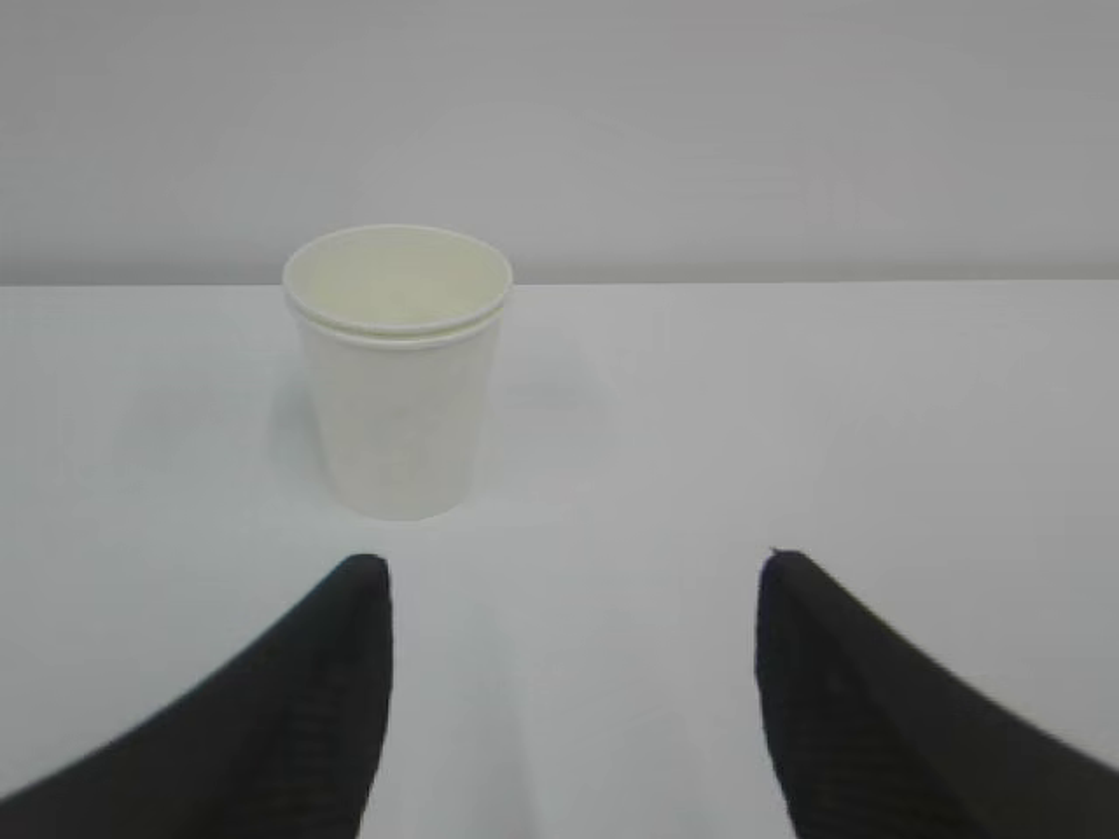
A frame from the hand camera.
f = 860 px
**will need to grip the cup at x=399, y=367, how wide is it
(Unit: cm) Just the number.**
6.0

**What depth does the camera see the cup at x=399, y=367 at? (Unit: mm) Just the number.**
262

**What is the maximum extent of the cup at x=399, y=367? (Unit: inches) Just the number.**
4.0

